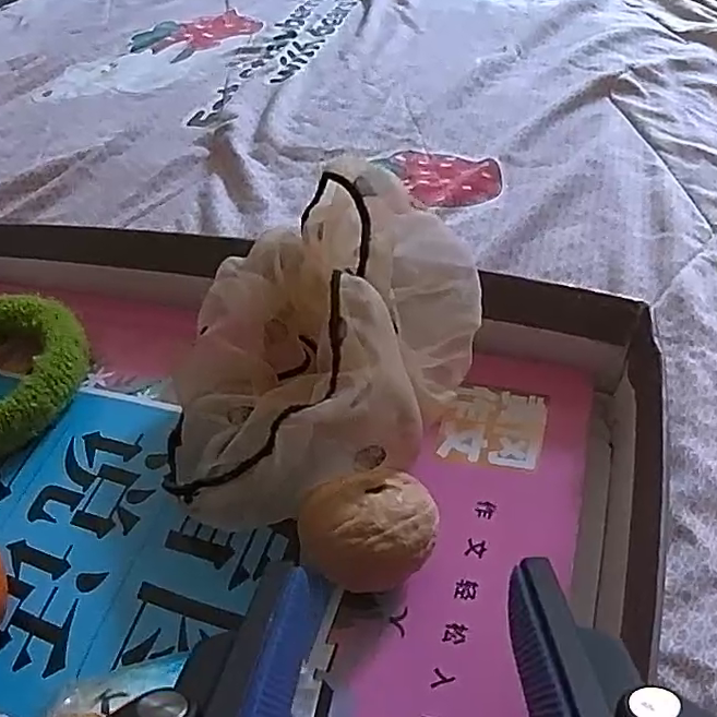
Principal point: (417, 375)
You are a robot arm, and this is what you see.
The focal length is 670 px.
quick one: x, y, z of the walnut from the camera in centimeters? axes x right, y down, z forward. -> (-1.0, 2.9, 15.4)
